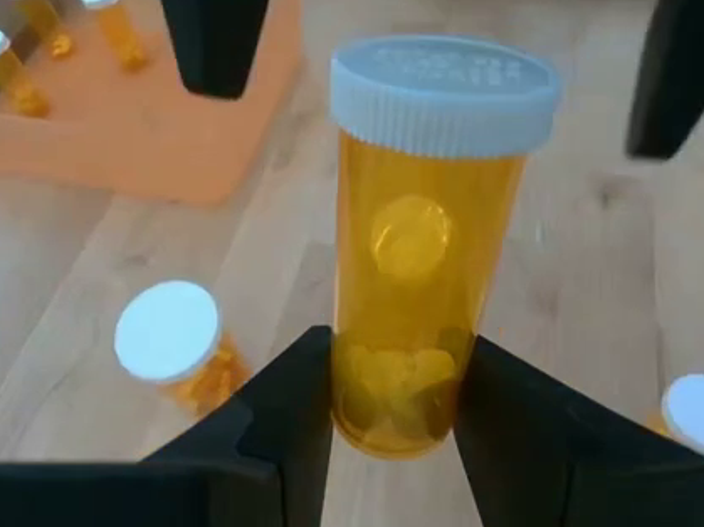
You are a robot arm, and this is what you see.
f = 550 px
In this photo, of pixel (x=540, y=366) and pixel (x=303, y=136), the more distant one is pixel (x=303, y=136).
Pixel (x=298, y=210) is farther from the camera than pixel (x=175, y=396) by 7.6 cm.
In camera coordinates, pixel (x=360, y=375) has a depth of 8.2 cm.
